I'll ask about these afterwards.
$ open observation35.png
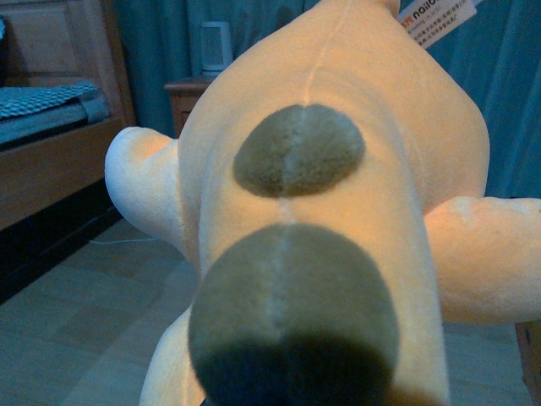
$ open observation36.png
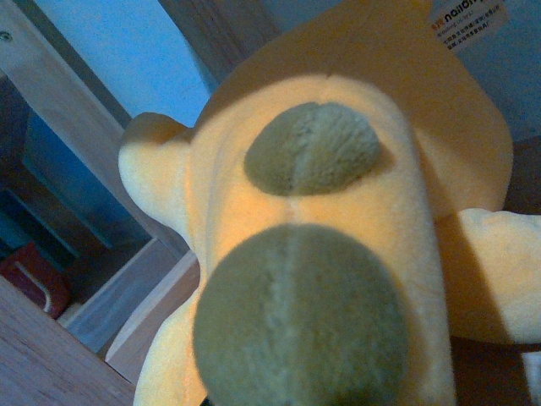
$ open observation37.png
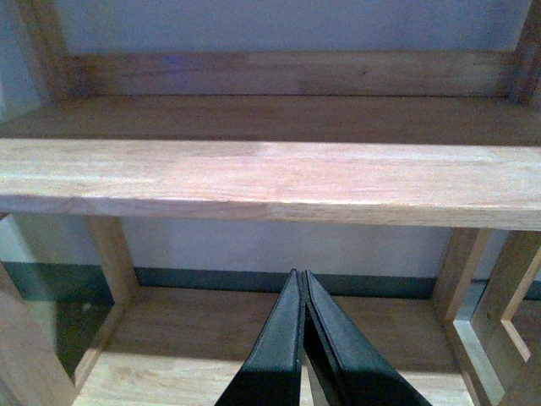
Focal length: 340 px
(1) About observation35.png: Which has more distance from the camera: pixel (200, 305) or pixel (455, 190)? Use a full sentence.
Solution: Of pixel (455, 190) and pixel (200, 305), the more distant from the viewpoint is pixel (455, 190).
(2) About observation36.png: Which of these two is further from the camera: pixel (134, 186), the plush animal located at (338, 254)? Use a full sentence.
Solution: Of pixel (134, 186) and the plush animal located at (338, 254), the one with the larger depth is pixel (134, 186).
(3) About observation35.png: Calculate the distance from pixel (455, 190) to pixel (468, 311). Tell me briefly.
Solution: The 3D distance between pixel (455, 190) and pixel (468, 311) comes to 3.7 cm.
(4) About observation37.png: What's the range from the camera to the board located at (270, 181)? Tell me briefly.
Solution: The board located at (270, 181) sits 25.6 cm from the camera.
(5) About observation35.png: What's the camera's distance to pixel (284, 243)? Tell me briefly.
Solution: Measured from the camera, pixel (284, 243) is 6.7 cm away.
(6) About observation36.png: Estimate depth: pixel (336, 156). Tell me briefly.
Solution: The range from the camera to pixel (336, 156) is 6.1 cm.
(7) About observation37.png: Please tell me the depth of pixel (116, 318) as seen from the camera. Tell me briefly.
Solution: The depth of pixel (116, 318) is 65.6 cm.
